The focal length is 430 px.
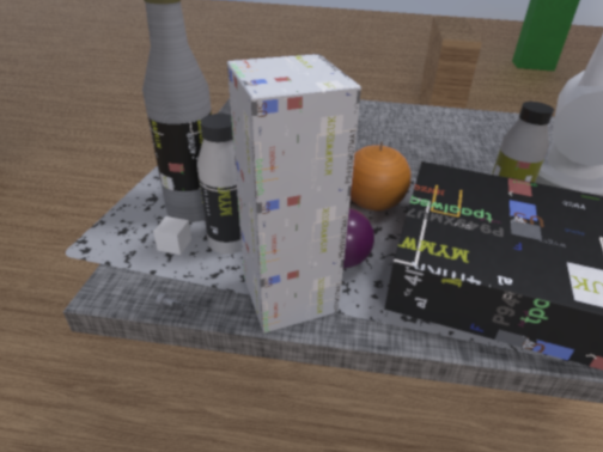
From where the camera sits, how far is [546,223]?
38.8cm

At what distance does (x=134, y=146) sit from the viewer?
6.438 ft

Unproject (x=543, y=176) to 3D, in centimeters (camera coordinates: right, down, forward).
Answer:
(28.6, -5.9, 49.8)

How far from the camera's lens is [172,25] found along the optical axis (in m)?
0.362

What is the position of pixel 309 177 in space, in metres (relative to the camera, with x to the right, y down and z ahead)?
(0.005, -0.032, 0.279)

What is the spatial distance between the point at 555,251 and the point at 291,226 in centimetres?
22.8

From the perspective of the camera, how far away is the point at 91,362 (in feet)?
3.612

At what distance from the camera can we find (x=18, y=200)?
1625mm

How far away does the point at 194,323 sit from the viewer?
367 mm

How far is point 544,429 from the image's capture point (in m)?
0.977

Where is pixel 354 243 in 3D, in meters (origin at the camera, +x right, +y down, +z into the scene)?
(0.047, 0.015, 0.383)

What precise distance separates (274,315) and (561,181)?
369mm

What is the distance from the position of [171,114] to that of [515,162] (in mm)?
345

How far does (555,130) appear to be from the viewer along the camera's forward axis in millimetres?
463

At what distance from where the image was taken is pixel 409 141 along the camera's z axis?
0.630 meters
